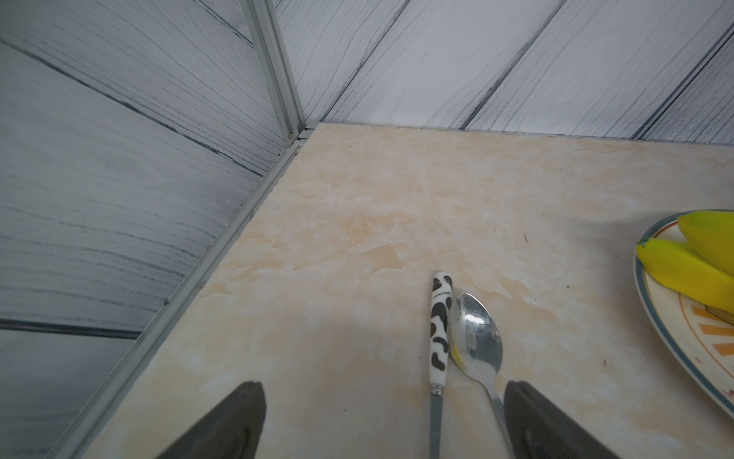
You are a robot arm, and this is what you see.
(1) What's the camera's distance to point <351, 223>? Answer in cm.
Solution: That's 26.0 centimeters.
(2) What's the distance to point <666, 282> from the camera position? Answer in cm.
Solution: 17.7 centimeters, roughly.
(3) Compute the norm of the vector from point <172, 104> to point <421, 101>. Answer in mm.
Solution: I'd say 295 millimeters.
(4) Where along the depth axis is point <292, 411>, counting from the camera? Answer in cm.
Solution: The camera is 16.0 centimeters from point <292, 411>.
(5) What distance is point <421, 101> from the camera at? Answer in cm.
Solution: I'd say 36.6 centimeters.
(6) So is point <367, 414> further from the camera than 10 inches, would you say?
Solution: No.
